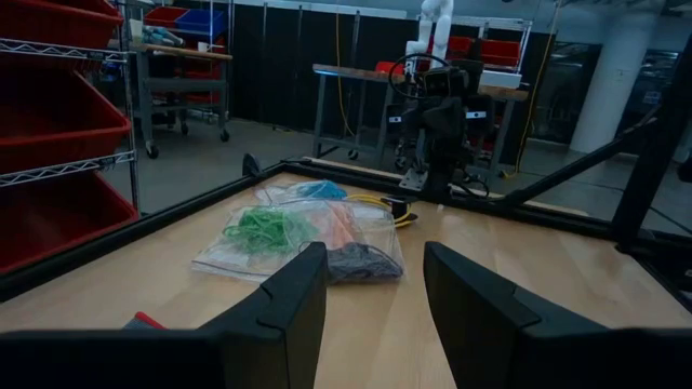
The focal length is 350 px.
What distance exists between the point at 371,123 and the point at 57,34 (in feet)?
10.898

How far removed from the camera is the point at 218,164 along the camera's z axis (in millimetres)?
3159

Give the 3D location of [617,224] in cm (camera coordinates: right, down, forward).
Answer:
(51.5, 5.0, 66.2)

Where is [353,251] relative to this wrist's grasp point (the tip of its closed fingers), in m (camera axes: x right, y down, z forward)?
(-0.004, 0.051, 0.352)

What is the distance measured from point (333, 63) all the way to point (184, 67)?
1.741 m

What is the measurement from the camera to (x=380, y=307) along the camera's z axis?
39.4cm

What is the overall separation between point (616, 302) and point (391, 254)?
30.6 centimetres

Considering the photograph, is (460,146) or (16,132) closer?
(460,146)

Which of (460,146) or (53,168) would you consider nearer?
(460,146)

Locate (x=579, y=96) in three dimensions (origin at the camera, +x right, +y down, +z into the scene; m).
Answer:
(3.045, -1.339, 4.582)

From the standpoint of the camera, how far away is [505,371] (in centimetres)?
6.4

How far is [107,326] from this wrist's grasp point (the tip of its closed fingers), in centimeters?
33.0

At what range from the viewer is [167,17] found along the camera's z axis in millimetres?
4245

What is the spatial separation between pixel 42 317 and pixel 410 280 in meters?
0.389

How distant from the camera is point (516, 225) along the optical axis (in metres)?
0.696

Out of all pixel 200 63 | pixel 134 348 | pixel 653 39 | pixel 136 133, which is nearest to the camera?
pixel 134 348

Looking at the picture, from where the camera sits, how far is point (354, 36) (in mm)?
4250

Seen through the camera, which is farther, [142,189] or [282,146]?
[282,146]

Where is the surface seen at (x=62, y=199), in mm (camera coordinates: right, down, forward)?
(-1043, 5, 1262)

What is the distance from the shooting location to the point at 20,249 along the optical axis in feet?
3.538

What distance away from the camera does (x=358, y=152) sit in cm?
378.6

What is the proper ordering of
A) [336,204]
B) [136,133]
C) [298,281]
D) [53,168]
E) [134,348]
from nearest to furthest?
[134,348] → [298,281] → [336,204] → [53,168] → [136,133]

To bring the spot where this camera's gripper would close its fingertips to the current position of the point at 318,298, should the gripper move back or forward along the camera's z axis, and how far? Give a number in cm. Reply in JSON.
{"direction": "back", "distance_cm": 2.2}

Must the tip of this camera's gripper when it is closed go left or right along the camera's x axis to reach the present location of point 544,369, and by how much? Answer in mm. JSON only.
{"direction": "right", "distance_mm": 20}

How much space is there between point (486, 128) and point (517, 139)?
13.118ft

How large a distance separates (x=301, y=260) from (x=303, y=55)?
480.8cm

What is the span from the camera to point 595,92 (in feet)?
14.715
